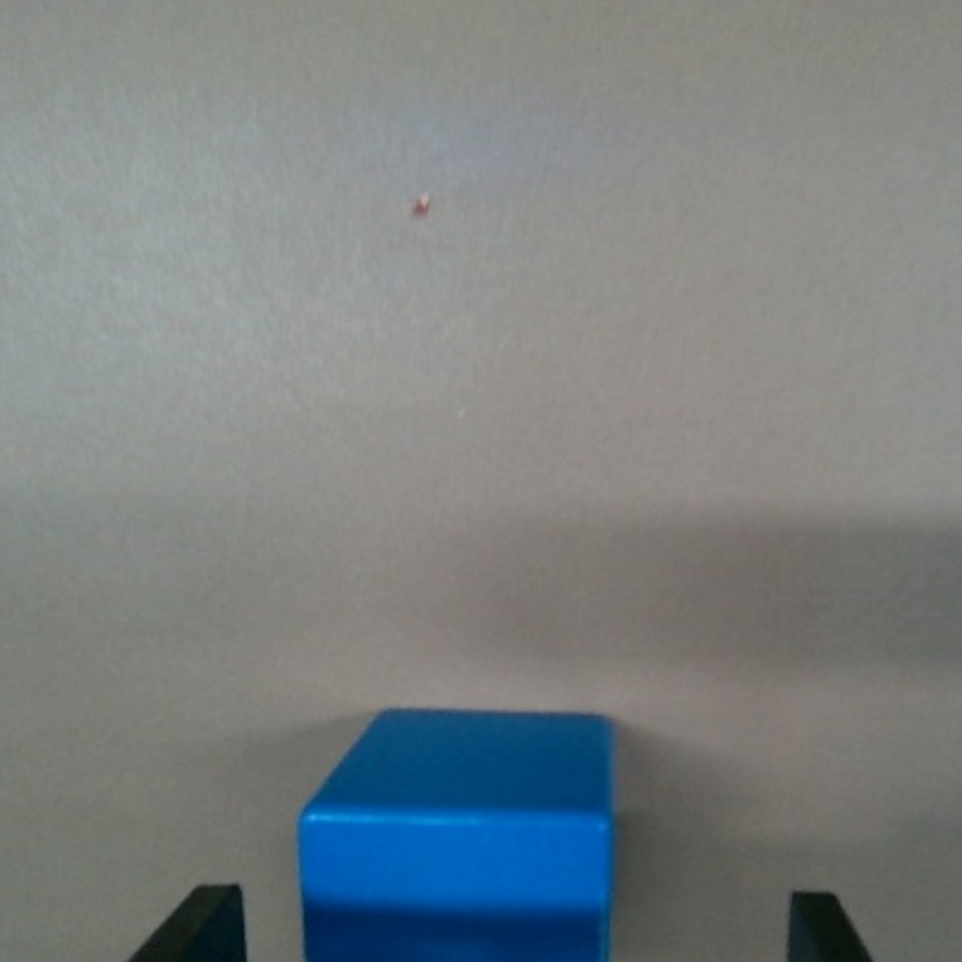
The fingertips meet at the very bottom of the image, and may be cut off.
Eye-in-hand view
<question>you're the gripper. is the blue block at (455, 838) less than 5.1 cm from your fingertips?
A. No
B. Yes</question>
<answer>B</answer>
